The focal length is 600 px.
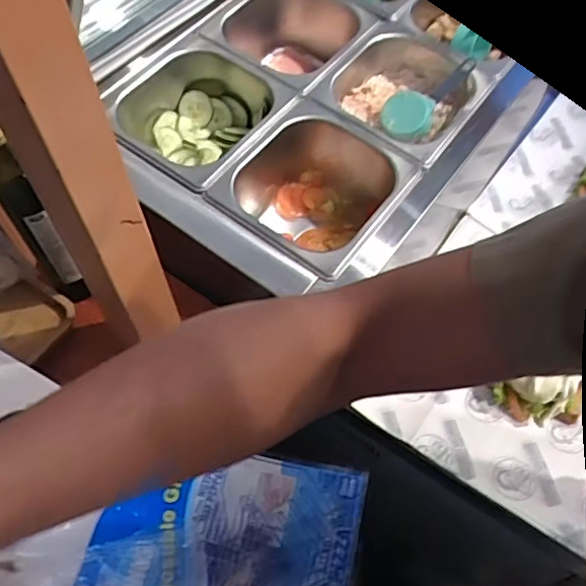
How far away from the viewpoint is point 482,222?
76.4 cm

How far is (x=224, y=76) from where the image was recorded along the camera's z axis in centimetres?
72.6

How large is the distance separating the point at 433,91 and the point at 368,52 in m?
0.093

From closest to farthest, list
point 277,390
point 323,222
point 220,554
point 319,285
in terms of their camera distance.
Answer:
point 277,390 < point 220,554 < point 319,285 < point 323,222

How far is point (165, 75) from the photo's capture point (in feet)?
2.232

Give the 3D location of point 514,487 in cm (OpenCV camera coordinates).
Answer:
(22.0, 19.3, 59.4)

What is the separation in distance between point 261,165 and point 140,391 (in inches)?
16.93

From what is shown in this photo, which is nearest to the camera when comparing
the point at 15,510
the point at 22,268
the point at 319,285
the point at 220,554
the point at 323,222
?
the point at 15,510

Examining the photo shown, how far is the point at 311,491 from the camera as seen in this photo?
521 millimetres

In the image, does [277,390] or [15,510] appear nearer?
[15,510]

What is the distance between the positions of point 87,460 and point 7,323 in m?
0.460

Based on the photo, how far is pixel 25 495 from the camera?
8.32 inches

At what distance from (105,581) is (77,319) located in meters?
0.267

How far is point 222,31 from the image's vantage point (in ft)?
2.300

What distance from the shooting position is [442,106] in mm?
716

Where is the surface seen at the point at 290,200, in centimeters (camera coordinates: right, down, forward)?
(-0.3, -10.9, 70.3)

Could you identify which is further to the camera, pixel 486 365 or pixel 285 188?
pixel 285 188

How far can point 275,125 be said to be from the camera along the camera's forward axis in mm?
640

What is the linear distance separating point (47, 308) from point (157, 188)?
182mm

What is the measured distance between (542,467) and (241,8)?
2.060ft

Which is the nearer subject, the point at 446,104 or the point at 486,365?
the point at 486,365

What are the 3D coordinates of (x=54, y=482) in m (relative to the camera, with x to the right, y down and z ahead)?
(-0.087, 0.069, 0.219)

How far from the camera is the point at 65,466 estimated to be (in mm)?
222
